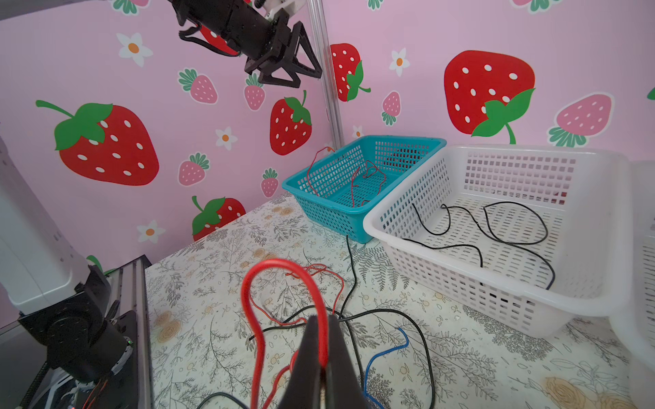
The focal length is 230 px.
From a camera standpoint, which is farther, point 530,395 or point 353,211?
point 353,211

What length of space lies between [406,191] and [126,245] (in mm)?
698

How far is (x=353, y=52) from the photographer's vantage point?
2.374ft

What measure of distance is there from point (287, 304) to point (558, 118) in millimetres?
593

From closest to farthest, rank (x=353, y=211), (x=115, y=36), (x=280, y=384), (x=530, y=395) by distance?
(x=530, y=395), (x=280, y=384), (x=353, y=211), (x=115, y=36)

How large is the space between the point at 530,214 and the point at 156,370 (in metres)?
0.677

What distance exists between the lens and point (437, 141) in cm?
56.6

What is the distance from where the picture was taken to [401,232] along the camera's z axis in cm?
41.3

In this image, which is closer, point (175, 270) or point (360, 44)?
point (175, 270)

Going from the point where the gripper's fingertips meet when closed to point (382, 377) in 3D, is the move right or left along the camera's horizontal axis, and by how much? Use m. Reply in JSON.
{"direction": "right", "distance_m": 0.071}

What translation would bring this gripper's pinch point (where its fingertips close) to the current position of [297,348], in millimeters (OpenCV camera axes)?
(-36, 148, 230)

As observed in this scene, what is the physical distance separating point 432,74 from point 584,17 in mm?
253

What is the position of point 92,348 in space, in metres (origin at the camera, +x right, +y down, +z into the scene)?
(-0.318, 0.193, 0.315)

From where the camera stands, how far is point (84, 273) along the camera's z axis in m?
0.310

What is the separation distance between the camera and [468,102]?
21.12 inches

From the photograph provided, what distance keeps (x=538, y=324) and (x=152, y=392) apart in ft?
1.600

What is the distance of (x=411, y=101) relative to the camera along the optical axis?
2.105 ft

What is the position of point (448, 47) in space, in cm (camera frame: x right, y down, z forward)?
(28.6, -32.3, 52.2)

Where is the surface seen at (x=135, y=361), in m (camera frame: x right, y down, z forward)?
(-0.293, 0.237, 0.357)

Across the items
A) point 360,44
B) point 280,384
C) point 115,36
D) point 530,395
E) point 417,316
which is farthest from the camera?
point 360,44

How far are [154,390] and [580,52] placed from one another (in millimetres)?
821

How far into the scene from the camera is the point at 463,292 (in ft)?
0.962

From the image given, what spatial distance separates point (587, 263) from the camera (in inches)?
10.27

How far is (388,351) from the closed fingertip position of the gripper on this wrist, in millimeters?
255

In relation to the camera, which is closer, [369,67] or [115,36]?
[115,36]

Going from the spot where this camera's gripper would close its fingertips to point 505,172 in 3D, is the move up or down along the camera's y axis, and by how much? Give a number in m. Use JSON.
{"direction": "up", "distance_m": 0.100}

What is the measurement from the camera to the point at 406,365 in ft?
0.913
